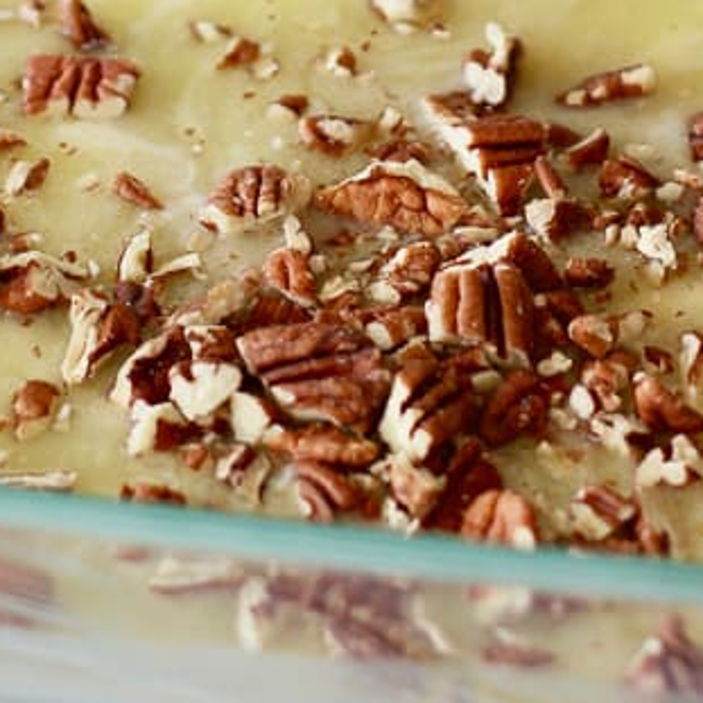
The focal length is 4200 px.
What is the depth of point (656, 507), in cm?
58.0
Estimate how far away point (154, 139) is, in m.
0.645
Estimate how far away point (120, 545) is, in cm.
53.1
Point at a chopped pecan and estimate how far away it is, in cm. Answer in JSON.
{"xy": [319, 369], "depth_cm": 59.2}
